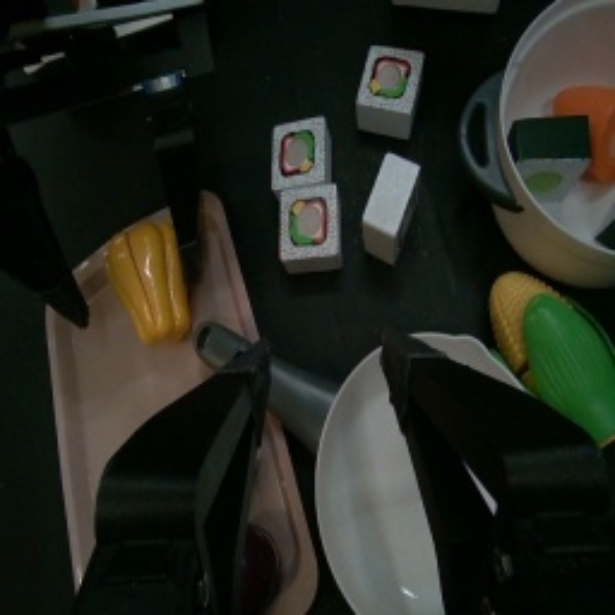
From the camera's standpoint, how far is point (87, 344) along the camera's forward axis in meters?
0.28

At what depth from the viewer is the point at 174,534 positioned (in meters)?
0.07

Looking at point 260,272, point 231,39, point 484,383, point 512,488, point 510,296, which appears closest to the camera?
point 512,488

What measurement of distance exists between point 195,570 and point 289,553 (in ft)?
0.53

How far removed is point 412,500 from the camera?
0.21 meters

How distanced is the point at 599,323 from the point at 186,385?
25.6 centimetres

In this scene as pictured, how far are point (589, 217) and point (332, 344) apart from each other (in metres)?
0.17

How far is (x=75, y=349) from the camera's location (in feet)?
0.92

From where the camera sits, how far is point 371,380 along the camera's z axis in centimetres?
21.7

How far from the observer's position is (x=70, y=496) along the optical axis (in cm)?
24.4

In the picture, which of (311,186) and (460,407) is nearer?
(460,407)

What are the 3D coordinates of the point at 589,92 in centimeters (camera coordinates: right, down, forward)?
(16.4, -9.4, 21.9)

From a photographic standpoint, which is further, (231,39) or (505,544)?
(231,39)

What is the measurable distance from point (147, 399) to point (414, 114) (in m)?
0.23

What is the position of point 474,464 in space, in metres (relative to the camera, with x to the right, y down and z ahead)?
(0.038, 0.028, 0.088)

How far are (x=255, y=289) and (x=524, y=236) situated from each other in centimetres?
16.7

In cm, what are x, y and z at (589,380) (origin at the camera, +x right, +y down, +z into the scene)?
(12.8, 2.6, 17.1)

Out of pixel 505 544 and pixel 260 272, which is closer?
pixel 505 544

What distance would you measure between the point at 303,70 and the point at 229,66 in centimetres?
6.4

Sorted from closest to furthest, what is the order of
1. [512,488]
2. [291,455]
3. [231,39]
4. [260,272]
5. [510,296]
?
1. [512,488]
2. [510,296]
3. [291,455]
4. [260,272]
5. [231,39]

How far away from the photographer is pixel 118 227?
0.30 metres

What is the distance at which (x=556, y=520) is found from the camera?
0.237 feet

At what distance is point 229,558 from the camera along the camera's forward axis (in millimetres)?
102
